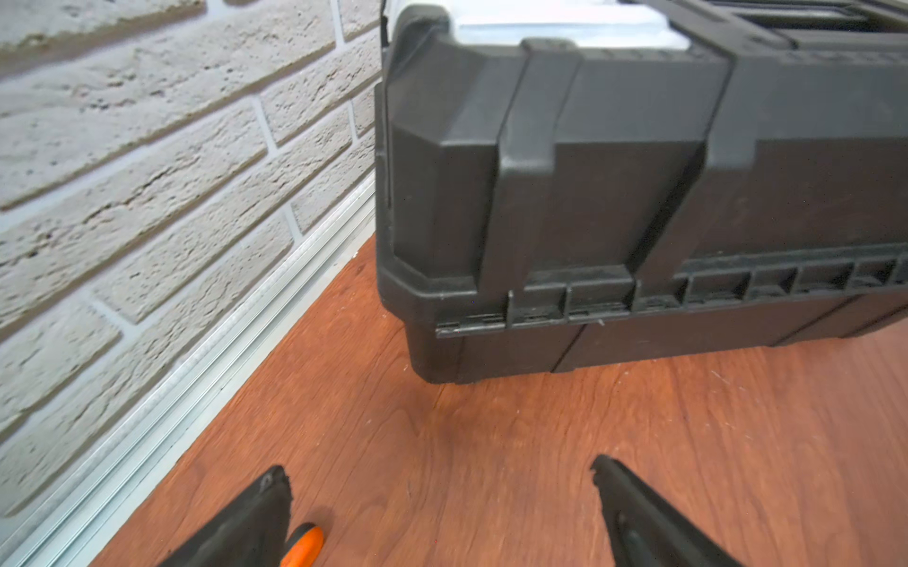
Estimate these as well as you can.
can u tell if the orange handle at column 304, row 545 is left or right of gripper left
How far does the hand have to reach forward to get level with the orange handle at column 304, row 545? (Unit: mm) 27
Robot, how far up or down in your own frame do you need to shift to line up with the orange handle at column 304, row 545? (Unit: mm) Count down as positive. 92
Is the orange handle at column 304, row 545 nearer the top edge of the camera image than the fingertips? no
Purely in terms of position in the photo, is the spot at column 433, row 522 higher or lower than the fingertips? lower
